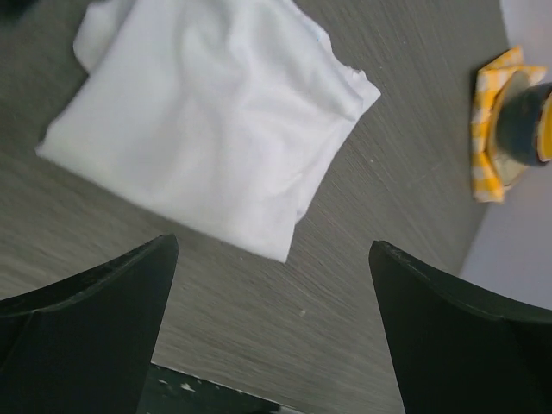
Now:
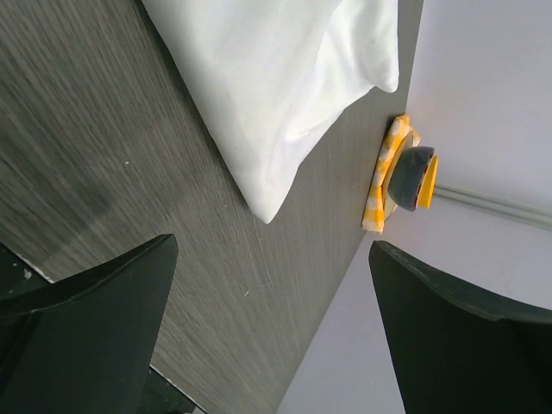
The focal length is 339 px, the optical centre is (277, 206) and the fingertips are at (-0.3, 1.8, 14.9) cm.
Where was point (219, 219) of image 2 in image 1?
[239, 270]
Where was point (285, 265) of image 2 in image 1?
[349, 275]
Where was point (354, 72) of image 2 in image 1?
[317, 113]
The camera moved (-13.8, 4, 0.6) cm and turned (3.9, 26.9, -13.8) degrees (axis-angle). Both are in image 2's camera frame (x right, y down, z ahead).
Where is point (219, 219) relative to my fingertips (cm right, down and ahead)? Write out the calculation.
Same point in image 1: (239, 270)
Lens distortion: small
Without the rotation = (239, 270) rotated by (-3.9, -26.9, 13.8) degrees = (31, 274)
Parallax in x = 31 - 219 = -188 px
Pixels from centre = 31 - 277 = -246 px
Depth = (focal length · move right - pixels from centre · move ahead) / parallax = (339 · (-13.8) - (-246) · 0.6) / (-188) = (-4678.2 - (-147.6)) / (-188) = -4530.6 / (-188) = 24.1 cm
Right of the camera = (x - centre x) · depth / focal length = (219 - 277) · 24.1 / 339 = -4.1 cm
Down from the camera = (y - centre y) · depth / focal length = (219 - 206) · 24.1 / 339 = 0.9 cm
Offset = (right, down, depth) - fingertips = (-4.1, 0.9, 24.1) - (-0.3, 1.8, 14.9) = (-3.8, -0.9, 9.2) cm
Between the fingers? no
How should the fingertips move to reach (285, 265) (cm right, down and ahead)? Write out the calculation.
Same point in image 1: (349, 275)
Lens distortion: small
Without the rotation = (349, 275) rotated by (-3.9, -26.9, 13.8) degrees = (165, 298)
Parallax in x = 165 - 285 = -120 px
Pixels from centre = 165 - 277 = -112 px
Depth = (focal length · move right - pixels from centre · move ahead) / parallax = (339 · (-13.8) - (-112) · 0.6) / (-120) = (-4678.2 - (-67.2)) / (-120) = -4611 / (-120) = 38.4 cm
Right of the camera = (x - centre x) · depth / focal length = (285 - 277) · 38.4 / 339 = 0.9 cm
Down from the camera = (y - centre y) · depth / focal length = (265 - 206) · 38.4 / 339 = 6.7 cm
Offset = (right, down, depth) - fingertips = (0.9, 6.7, 38.4) - (-0.3, 1.8, 14.9) = (1.2, 4.9, 23.5) cm
Between the fingers? no
